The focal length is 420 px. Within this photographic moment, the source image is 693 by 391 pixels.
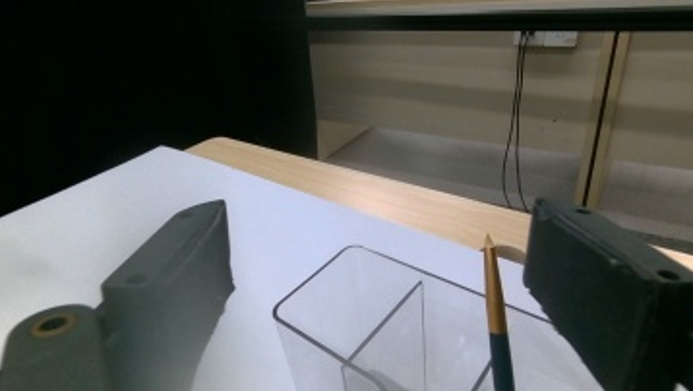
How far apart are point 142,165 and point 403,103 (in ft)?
4.07

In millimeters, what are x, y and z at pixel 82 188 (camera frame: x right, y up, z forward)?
(-363, 9, 571)

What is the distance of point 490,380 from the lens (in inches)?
6.78

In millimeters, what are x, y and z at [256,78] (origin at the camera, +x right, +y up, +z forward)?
(-333, 432, 1552)

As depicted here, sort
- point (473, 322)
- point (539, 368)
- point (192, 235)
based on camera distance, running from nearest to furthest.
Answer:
1. point (192, 235)
2. point (539, 368)
3. point (473, 322)

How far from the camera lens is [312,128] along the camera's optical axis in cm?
151.2

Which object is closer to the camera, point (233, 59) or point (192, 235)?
point (192, 235)

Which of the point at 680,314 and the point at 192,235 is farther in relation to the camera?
the point at 192,235

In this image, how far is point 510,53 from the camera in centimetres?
134.8

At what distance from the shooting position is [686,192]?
1414 millimetres

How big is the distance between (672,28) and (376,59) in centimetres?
102.9

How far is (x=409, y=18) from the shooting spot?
1.10 m

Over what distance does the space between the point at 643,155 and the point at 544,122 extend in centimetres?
29.5

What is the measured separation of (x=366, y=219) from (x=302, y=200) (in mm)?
86

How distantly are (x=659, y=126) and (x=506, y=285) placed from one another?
1.21 metres

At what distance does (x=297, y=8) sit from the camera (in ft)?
4.44

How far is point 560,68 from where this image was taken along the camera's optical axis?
128.2cm

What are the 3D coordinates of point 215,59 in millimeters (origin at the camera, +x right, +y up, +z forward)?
(-495, 517, 1587)

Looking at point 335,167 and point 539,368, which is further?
point 335,167

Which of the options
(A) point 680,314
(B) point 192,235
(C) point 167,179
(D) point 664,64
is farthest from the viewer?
(D) point 664,64

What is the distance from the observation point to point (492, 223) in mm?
425

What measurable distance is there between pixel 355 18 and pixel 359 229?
3.109 ft

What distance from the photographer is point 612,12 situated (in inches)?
32.80
